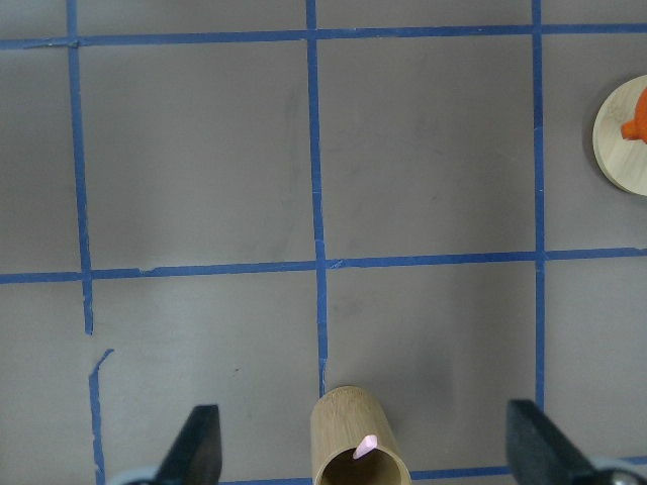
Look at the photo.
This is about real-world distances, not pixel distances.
Euclidean pixel (x=230, y=24)–pixel (x=465, y=219): 31.7cm.
sensor-to-pixel (x=230, y=24) distance: 47.7cm.
est. distance pixel (x=491, y=469) to pixel (x=560, y=297): 20.7cm.
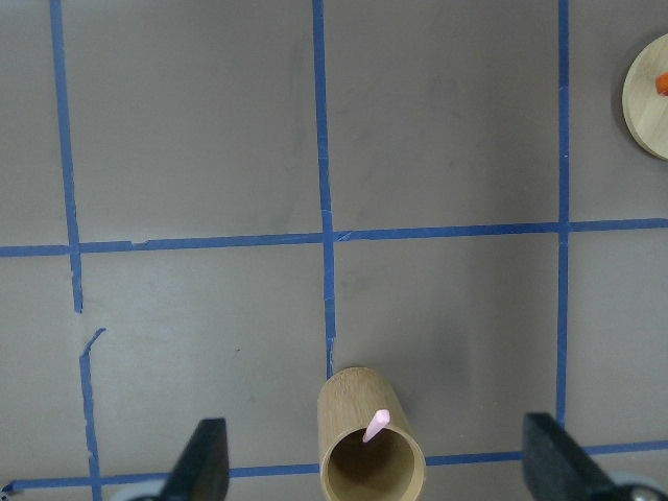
Euclidean pixel (x=207, y=358)–pixel (x=518, y=314): 31.9cm.
sensor-to-pixel (x=207, y=358) distance: 48.5cm.
est. distance pixel (x=194, y=318) to pixel (x=333, y=227): 16.6cm.
